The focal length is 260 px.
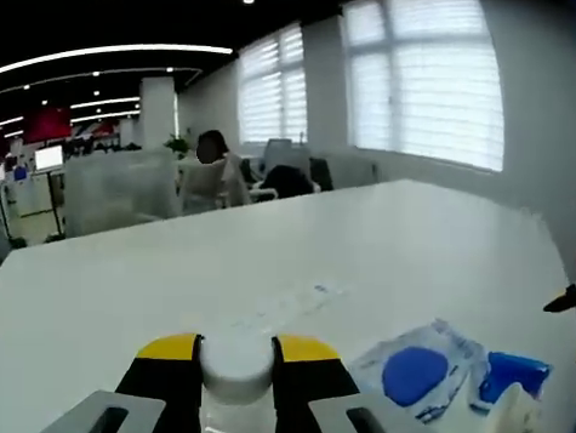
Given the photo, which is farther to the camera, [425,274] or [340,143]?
[340,143]

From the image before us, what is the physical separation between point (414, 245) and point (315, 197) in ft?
1.788

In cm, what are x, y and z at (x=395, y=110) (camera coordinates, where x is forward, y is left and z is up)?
(218.1, -107.4, 99.5)

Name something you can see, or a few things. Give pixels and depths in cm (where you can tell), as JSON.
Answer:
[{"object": "blue-disc bag", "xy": [414, 364], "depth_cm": 26.0}, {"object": "clear plastic bottle", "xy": [235, 416]}, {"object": "white table", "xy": [175, 283], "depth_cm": 45.3}]

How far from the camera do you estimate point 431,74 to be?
1.797 m

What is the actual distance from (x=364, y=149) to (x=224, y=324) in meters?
2.433

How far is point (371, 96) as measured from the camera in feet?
7.708

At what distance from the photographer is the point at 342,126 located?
2.655m

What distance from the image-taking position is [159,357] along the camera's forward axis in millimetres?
76

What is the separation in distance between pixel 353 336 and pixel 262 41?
4.330 m

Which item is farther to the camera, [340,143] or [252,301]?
[340,143]

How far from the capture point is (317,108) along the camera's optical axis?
2886mm

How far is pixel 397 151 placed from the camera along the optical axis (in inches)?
89.27

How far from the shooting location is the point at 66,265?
1.486 feet

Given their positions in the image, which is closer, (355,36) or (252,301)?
(252,301)

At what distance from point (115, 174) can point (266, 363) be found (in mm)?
976

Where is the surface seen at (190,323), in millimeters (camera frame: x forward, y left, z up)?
(351, 145, -166)

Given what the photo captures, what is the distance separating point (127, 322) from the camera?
1.072ft
